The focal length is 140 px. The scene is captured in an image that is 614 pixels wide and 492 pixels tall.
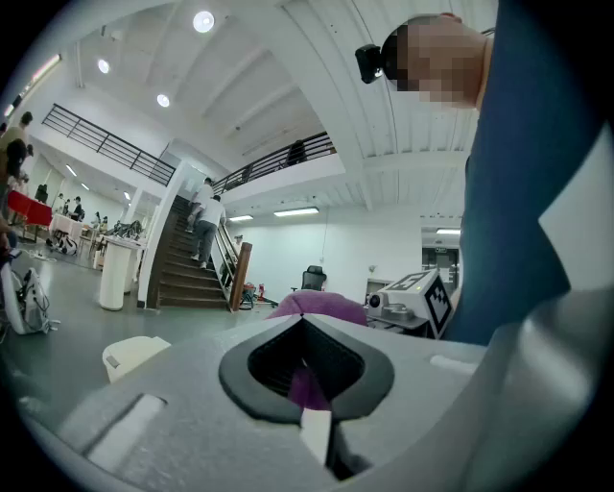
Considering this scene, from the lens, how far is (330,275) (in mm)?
2959

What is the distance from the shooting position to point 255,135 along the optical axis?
492.6 centimetres

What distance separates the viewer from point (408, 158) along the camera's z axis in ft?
5.10

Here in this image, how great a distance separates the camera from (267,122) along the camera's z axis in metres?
4.32

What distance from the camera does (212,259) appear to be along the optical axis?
123.05 inches

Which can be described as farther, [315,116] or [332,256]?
[315,116]

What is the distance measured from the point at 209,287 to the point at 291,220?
101.56 inches

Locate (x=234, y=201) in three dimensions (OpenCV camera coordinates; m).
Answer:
(-1.935, -1.162, 3.625)

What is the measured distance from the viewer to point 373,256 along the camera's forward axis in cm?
263.3

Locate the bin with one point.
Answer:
(134,353)

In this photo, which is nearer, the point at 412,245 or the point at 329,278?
the point at 412,245

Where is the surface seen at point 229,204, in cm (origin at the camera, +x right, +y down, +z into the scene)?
(-223.9, -117.5, 390.7)

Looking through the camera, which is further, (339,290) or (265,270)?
(265,270)

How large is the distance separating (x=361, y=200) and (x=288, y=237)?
204.4 cm

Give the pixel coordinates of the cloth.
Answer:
(308, 386)

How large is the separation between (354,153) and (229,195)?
3542mm

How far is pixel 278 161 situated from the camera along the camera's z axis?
11.191 ft

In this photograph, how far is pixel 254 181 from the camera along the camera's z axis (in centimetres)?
316.8

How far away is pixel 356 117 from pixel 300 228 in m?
2.72
